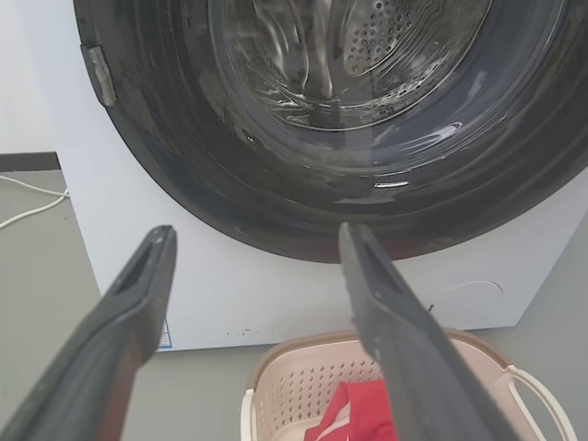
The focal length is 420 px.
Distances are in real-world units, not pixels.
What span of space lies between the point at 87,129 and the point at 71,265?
512 mm

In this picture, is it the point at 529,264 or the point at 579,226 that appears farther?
the point at 579,226

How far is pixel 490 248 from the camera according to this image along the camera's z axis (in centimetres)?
56.1

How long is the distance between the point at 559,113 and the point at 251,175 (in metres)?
0.303

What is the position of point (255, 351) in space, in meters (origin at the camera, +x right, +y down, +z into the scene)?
(-0.061, 0.205, 0.653)

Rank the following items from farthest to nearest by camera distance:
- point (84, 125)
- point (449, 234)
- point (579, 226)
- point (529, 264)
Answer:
point (579, 226) → point (529, 264) → point (449, 234) → point (84, 125)

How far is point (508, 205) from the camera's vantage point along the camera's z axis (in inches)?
17.88

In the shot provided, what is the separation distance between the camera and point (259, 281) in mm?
542

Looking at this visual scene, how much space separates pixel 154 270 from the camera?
3.42 inches

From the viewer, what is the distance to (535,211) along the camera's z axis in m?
0.531

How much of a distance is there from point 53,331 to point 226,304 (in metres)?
0.335

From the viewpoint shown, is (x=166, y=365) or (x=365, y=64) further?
(x=166, y=365)

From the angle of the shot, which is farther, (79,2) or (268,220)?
(268,220)

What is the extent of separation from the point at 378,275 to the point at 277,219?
0.360 metres

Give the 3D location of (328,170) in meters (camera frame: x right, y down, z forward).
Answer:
(0.036, -0.052, 0.440)

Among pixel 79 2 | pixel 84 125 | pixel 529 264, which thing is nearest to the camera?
pixel 79 2

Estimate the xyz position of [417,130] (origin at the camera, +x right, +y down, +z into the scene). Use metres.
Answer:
(0.133, -0.098, 0.456)

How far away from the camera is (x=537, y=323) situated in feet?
2.386

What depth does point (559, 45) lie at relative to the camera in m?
0.378

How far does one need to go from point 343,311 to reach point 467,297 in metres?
0.183

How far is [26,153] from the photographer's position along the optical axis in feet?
3.399

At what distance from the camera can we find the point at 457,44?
0.432 m

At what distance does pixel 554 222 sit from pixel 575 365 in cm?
27.3
